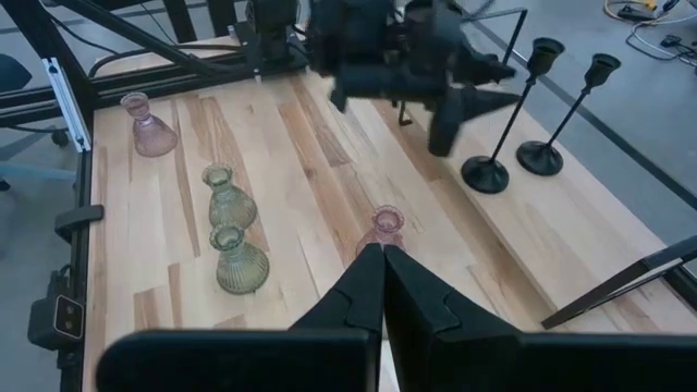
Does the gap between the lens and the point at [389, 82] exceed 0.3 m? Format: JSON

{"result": true}

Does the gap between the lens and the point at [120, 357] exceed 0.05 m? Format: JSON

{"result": false}

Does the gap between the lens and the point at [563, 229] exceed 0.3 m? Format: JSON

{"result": true}

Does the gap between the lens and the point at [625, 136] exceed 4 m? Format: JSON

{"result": false}

